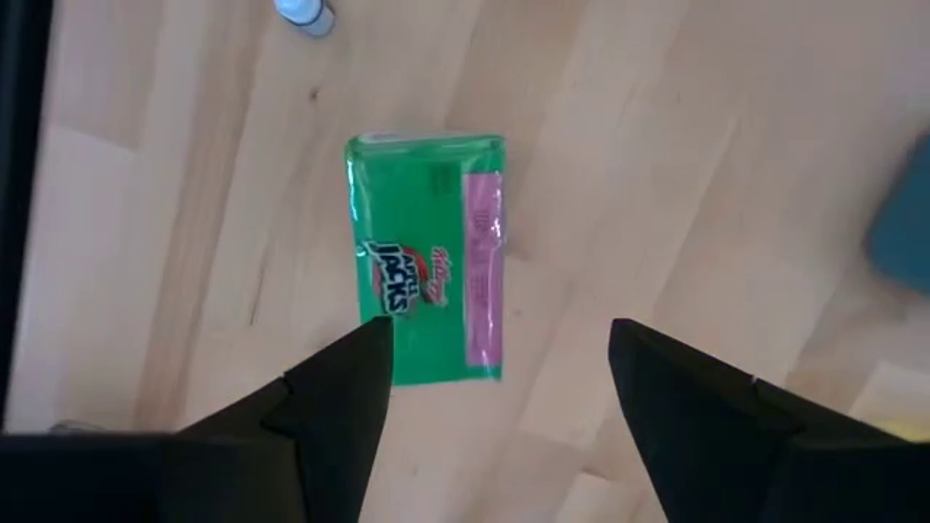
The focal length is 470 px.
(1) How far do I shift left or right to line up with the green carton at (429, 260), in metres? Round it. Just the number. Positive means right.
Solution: -0.02
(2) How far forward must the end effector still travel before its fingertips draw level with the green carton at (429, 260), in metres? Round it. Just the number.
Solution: 0.02
